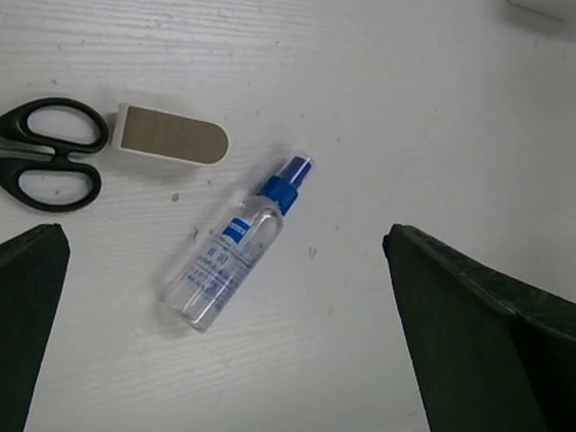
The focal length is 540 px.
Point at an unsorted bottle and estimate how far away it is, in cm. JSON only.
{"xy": [202, 289], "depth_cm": 31.8}
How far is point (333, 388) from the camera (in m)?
0.39
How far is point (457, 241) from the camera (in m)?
0.44
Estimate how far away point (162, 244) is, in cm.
33.3
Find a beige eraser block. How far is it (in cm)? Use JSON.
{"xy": [147, 131], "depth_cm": 29.6}
